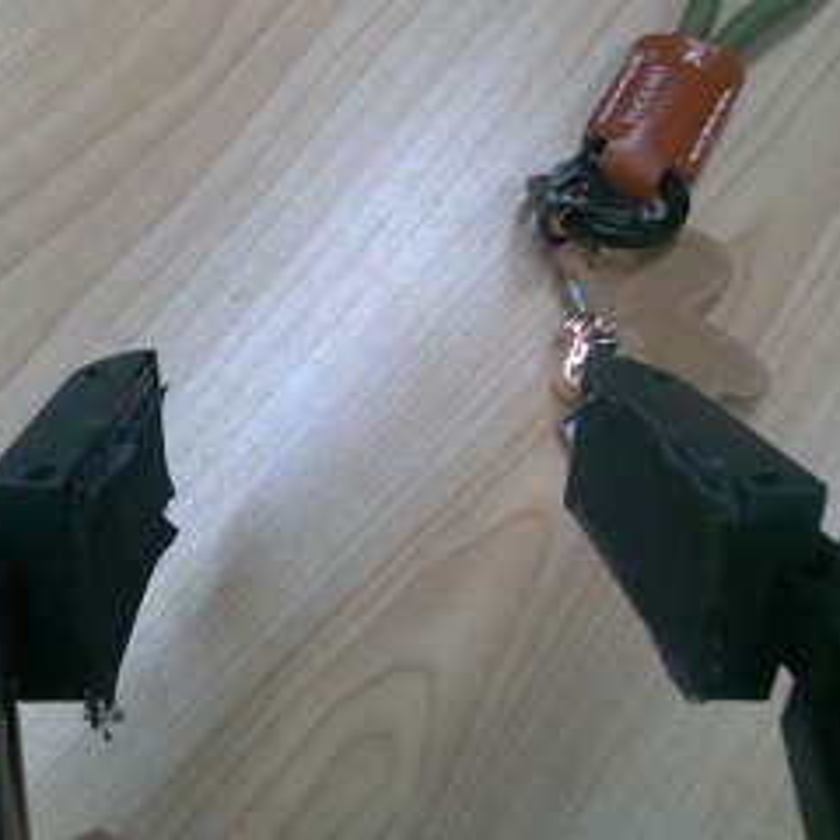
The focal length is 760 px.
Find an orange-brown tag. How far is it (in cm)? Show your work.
Location: (663, 106)
Endpoints: (610, 90), (713, 142)
Apparent size = √((713 - 610)² + (142 - 90)²) = 115 px
Actual size ≈ 2.5 cm
Depth = focal length · actual size / apparent size = 760 · 2.5 / 115 = 16.5 cm
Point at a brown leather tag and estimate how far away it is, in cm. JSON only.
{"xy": [652, 288], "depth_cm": 16.2}
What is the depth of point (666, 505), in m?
0.087
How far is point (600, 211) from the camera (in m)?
0.158
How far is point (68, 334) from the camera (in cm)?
16.1
